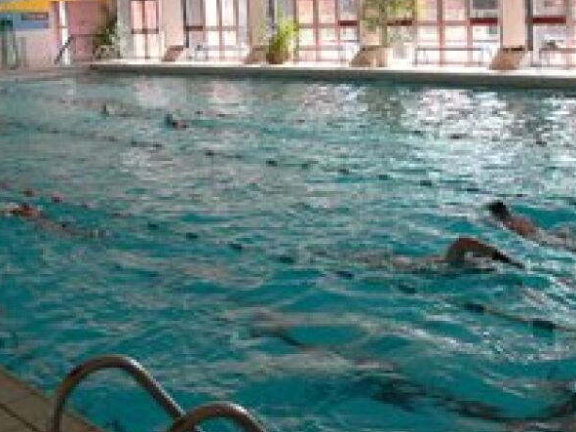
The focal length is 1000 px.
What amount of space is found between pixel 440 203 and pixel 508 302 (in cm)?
271

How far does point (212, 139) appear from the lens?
44.5ft

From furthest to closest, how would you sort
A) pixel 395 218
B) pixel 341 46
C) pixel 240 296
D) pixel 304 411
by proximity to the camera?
pixel 341 46 > pixel 395 218 > pixel 240 296 > pixel 304 411

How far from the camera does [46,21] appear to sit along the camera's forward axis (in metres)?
29.3

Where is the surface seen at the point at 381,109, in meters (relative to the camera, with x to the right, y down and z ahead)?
(1.46, -1.65, 15.42)

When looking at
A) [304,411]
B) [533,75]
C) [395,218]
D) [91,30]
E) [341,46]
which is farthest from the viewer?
[91,30]

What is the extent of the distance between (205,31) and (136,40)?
12.2ft

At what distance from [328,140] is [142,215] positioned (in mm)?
3964

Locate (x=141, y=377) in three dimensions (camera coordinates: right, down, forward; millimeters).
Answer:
(-455, 506, 3197)

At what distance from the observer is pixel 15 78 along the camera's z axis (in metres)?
25.1

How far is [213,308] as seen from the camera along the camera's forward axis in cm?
672

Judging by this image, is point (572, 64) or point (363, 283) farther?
point (572, 64)

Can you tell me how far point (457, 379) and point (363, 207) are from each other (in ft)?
12.9

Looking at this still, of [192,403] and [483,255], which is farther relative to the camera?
[483,255]

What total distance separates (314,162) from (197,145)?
2.26m

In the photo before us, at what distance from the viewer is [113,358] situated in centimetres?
312

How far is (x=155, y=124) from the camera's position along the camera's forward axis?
15.5 metres

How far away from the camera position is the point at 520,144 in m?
11.6

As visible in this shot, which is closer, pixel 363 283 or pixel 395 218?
pixel 363 283

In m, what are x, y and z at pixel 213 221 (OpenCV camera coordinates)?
(-0.66, 0.05, 9.02)

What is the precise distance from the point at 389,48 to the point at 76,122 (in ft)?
23.7

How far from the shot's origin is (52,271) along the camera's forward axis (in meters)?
7.94

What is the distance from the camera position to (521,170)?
401 inches
